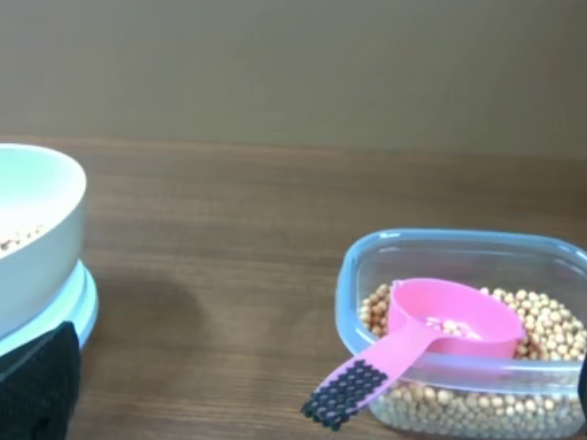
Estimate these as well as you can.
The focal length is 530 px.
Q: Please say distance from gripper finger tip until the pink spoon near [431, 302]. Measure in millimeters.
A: around 242 millimeters
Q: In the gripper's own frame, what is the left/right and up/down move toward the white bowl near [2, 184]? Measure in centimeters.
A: left by 23.8 centimeters / down by 9.5 centimeters
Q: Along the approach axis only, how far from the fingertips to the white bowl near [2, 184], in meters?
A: around 0.260 meters
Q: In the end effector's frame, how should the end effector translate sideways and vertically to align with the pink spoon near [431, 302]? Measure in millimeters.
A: right by 60 millimeters / down by 140 millimeters
